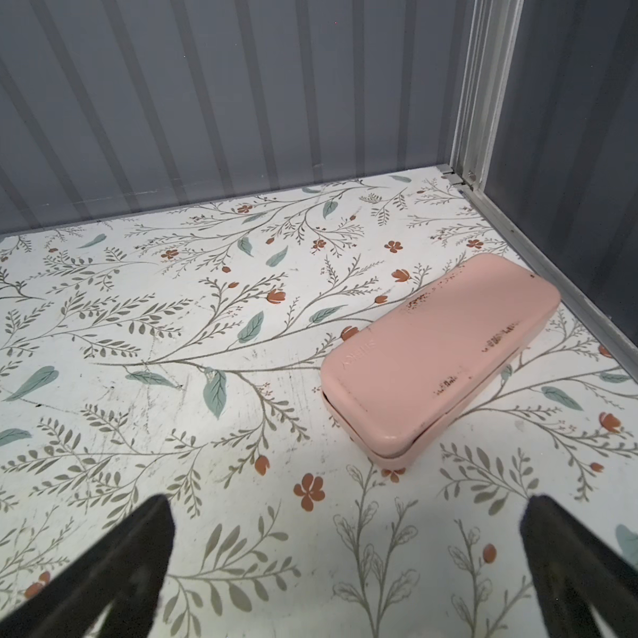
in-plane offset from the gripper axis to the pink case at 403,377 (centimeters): right: 2.6, then down: 3.1
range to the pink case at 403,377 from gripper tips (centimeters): 10.8
